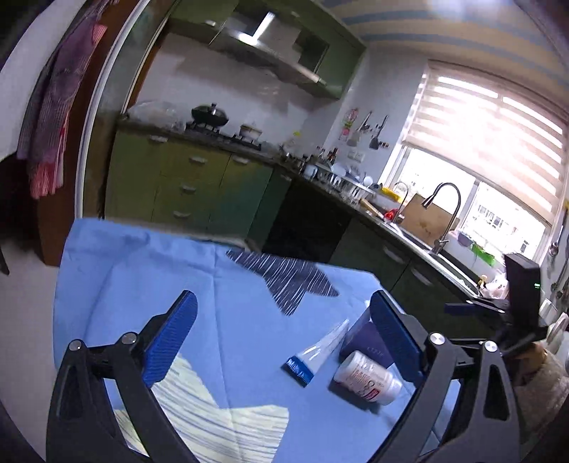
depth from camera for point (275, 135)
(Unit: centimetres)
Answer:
213.8 cm
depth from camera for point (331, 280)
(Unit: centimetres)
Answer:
43.4 cm
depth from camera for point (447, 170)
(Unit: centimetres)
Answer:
122.6 cm
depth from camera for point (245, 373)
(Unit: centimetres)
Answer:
19.8 cm
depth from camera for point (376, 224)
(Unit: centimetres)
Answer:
100.3 cm
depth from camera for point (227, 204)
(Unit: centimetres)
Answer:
171.4 cm
